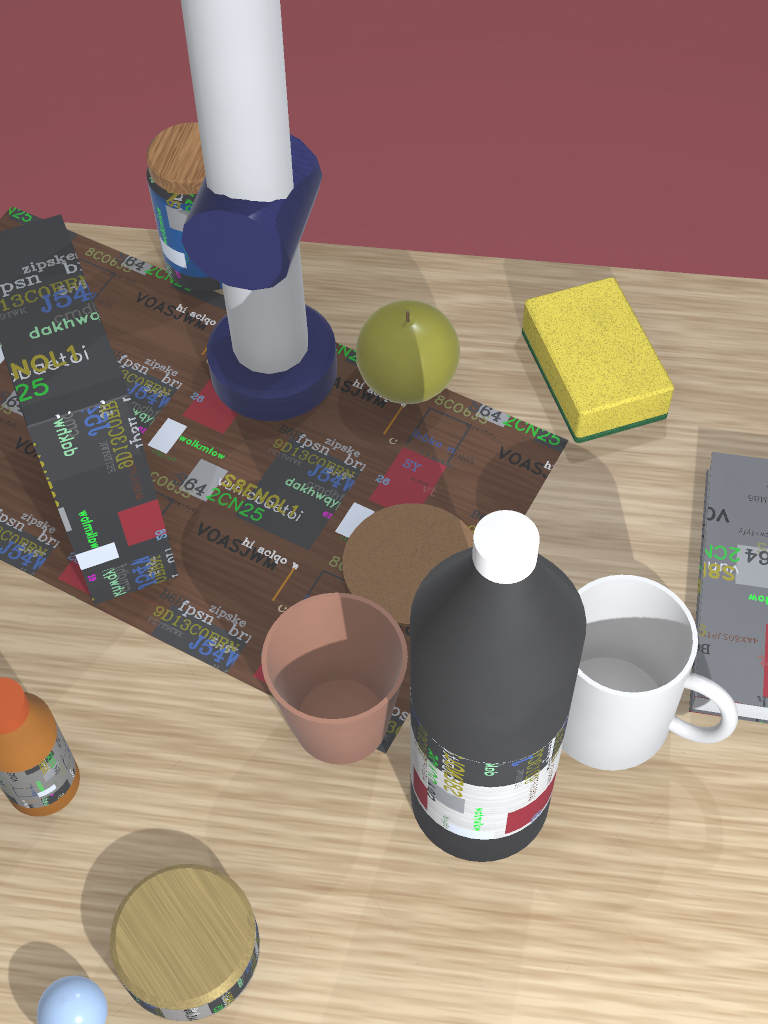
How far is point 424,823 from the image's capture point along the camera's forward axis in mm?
897

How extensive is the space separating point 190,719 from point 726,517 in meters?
0.39

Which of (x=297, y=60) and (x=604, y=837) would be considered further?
(x=297, y=60)

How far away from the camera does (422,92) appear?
7.187 ft

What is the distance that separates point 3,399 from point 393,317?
0.30m

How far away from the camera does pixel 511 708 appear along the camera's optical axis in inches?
28.12

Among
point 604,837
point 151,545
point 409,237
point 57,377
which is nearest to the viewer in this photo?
point 57,377

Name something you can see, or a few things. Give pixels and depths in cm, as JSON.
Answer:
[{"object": "cup", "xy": [336, 673], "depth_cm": 96.0}, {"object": "sponge", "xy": [596, 360], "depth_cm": 106.3}]

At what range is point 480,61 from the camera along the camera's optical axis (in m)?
2.23

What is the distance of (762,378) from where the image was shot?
3.607 feet

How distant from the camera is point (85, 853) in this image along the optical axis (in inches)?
35.78

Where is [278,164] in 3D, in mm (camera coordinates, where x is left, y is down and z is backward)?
(65, -215, -903)

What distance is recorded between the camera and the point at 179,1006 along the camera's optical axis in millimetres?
826

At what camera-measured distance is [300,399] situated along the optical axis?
1067 millimetres

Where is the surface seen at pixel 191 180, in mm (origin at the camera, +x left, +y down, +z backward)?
(139, -239, -1052)

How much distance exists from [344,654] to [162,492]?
203mm

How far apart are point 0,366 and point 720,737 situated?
601 mm

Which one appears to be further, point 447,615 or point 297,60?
point 297,60
